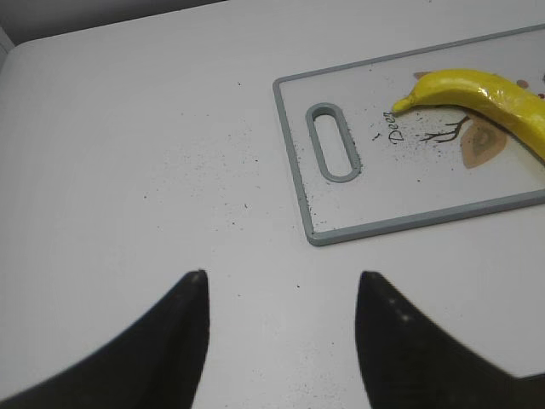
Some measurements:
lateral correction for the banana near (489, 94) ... Right.
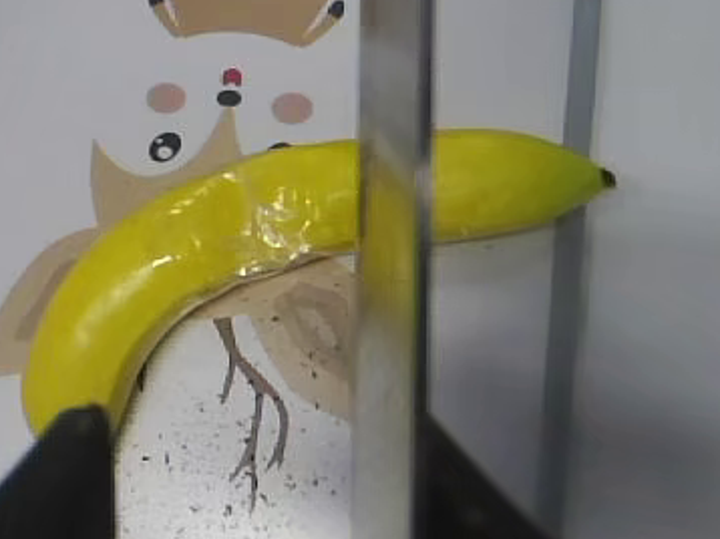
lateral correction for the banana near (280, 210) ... Right.
